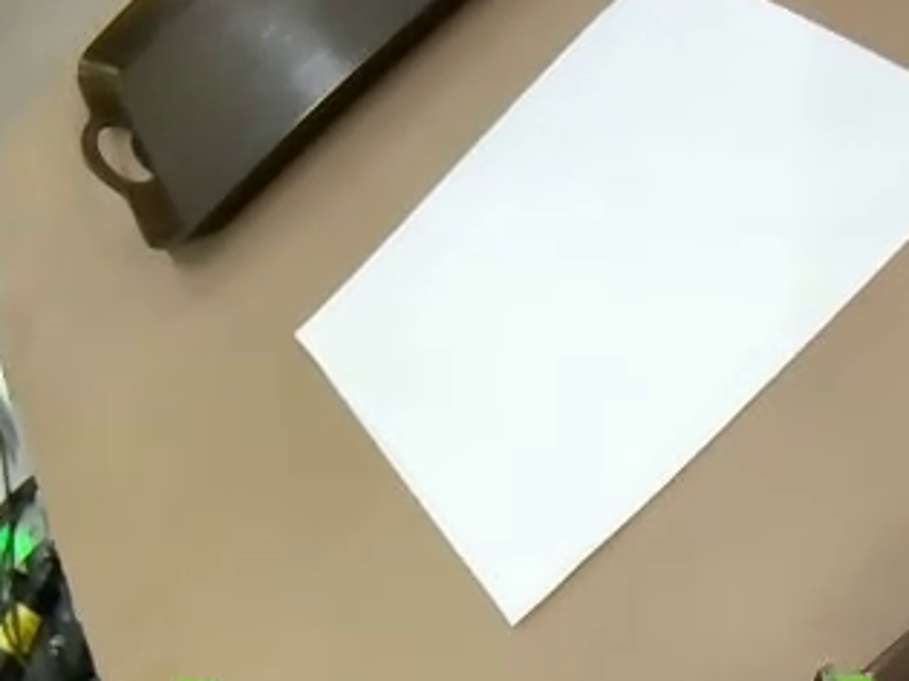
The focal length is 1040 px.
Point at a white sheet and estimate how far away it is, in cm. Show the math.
Pixel: (714, 168)
Endpoints: (407, 483), (840, 39)
Size in the image = sqrt((840 - 407)**2 + (483 - 39)**2) = 620 px
True size ~ 30.0 cm
Distance = focal length * true size / size in the image = 1040 * 30.0 / 620 = 50.3 cm
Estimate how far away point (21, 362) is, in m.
0.68
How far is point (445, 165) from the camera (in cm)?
55.8
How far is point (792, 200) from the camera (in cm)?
45.0
